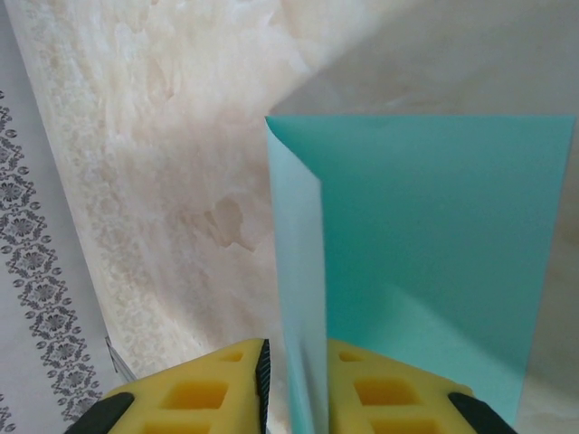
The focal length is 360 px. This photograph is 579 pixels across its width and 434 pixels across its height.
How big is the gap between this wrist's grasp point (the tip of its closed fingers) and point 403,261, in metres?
0.042

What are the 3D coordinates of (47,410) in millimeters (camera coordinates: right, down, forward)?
(-433, 339, 630)

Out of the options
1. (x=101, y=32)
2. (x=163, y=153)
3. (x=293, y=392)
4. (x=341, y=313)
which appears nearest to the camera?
(x=341, y=313)

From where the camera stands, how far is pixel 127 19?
0.682 feet

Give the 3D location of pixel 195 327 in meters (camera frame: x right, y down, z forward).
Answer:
(-0.070, 0.080, 0.265)

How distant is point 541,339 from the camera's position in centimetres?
8.3

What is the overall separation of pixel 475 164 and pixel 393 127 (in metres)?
0.023

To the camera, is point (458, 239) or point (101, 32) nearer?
point (458, 239)

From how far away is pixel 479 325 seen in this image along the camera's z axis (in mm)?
92

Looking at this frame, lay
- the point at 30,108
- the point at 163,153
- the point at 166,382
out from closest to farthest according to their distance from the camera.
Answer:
the point at 166,382 < the point at 163,153 < the point at 30,108

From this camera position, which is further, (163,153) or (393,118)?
(163,153)

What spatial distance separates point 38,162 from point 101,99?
1.298 feet

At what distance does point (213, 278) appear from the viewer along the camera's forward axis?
21.6cm

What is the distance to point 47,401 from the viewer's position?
62.9 centimetres

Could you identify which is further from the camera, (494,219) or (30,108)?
(30,108)

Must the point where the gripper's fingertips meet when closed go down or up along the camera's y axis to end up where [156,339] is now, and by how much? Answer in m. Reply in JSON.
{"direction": "down", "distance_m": 0.090}

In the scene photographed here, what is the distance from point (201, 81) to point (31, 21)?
38.8cm

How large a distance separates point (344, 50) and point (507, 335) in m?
0.088

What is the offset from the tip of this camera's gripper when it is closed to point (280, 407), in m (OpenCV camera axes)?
(-0.006, 0.069, 0.104)

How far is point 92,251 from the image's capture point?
517 mm

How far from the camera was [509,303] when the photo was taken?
0.085 metres

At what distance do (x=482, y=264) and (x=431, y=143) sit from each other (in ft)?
0.107

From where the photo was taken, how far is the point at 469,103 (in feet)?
0.264

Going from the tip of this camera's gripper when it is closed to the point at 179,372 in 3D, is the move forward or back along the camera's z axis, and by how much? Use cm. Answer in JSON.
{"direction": "back", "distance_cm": 2.3}

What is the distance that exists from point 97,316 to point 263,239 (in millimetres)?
638

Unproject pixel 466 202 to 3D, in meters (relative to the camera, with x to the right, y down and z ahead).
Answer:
(0.043, -0.004, 0.086)

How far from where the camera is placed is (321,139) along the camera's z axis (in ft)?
0.379
